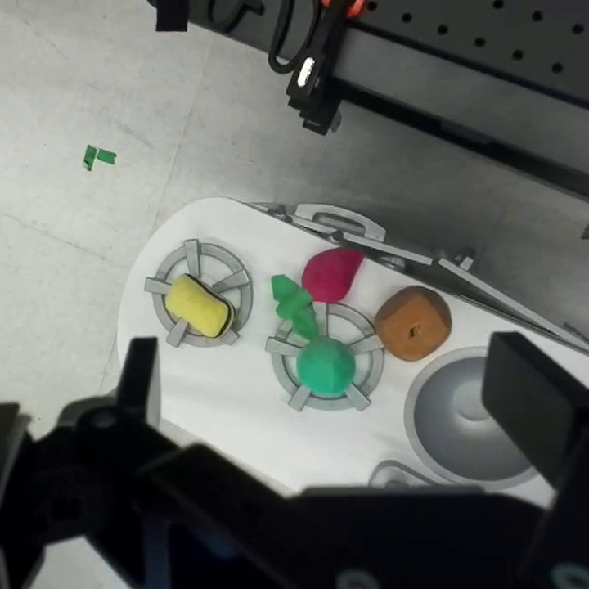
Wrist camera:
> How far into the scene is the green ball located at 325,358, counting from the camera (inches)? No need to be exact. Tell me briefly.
The camera sees the green ball located at 325,358 at a depth of 27 inches.
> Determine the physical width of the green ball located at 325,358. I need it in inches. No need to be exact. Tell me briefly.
The green ball located at 325,358 has a width of 3 inches.
